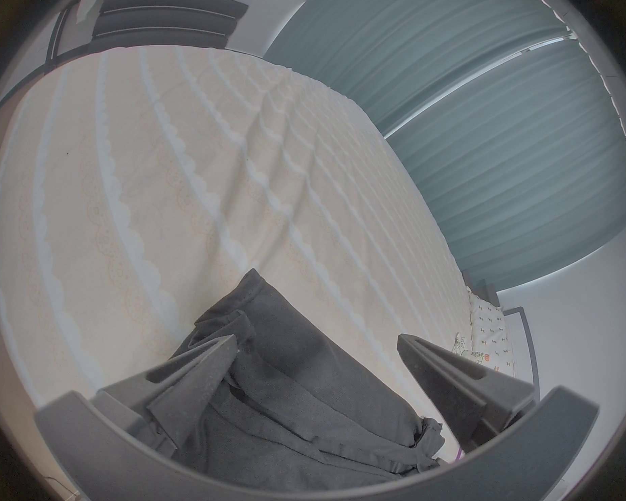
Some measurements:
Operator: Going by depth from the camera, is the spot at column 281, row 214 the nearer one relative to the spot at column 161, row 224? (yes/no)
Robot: no
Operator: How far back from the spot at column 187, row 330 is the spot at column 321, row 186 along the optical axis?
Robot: 17.2 cm
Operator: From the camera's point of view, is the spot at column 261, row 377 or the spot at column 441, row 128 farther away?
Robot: the spot at column 441, row 128
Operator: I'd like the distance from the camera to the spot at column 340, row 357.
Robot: 16.5 cm
